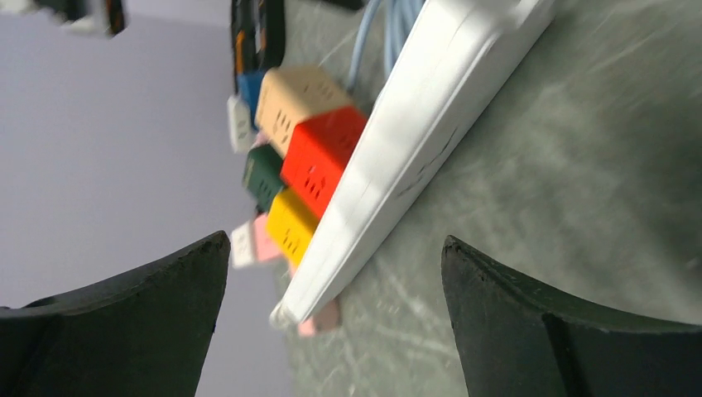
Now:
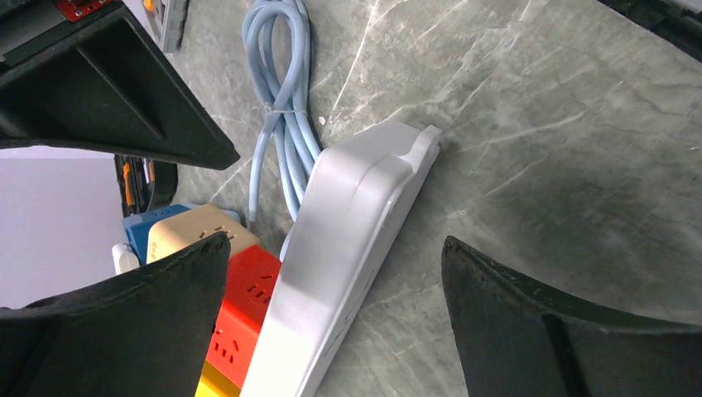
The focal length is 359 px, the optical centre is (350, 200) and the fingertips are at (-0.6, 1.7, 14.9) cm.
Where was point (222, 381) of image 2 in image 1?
[307, 213]
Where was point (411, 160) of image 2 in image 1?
[516, 11]
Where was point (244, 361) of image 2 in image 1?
[328, 196]
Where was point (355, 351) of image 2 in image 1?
[421, 215]
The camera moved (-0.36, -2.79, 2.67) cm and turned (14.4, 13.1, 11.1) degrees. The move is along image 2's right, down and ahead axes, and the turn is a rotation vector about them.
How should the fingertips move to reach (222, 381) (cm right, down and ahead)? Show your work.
In image 1: (307, 213)
Lens distortion: small
Without the rotation = (307, 213) rotated by (-14.4, -13.1, -11.1) degrees = (229, 327)
Shift in y = 327 - 381 = -54 px
Pixels from centre = 327 - 200 = 127 px
Depth = (focal length · move down - pixels from centre · move ahead) / shift = (359 · (-2.79) - 127 · 2.67) / (-54) = (-1001.61 - 339.09) / (-54) = -1340.7 / (-54) = 24.8 cm
Right of the camera ≈ -8.9 cm
Down from the camera ≈ 12.7 cm
From the fingertips = (right, down, depth) - fingertips = (-8.9, 12.7, 24.8) - (-0.6, 1.7, 14.9) = (-8.3, 11.0, 9.9) cm
Is that point where the fingertips would close? no
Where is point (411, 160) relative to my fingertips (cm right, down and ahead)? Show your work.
In image 1: (516, 11)
Lens distortion: small
Without the rotation = (516, 11) rotated by (-14.4, -13.1, -11.1) degrees = (389, 106)
Shift in y = 106 - 160 = -54 px
Pixels from centre = 106 - 200 = -94 px
Depth = (focal length · move down - pixels from centre · move ahead) / shift = (359 · (-2.79) - (-94) · 2.67) / (-54) = (-1001.61 - (-250.98)) / (-54) = -750.63 / (-54) = 13.9 cm
Right of the camera = (x - centre x) · depth / focal length = (411 - 350) · 13.9 / 359 = 2.4 cm
Down from the camera = (y - centre y) · depth / focal length = (160 - 200) · 13.9 / 359 = -1.5 cm
From the fingertips = (right, down, depth) - fingertips = (2.4, -1.5, 13.9) - (-0.6, 1.7, 14.9) = (3.0, -3.2, -1.0) cm
Is that point where the fingertips would close? no
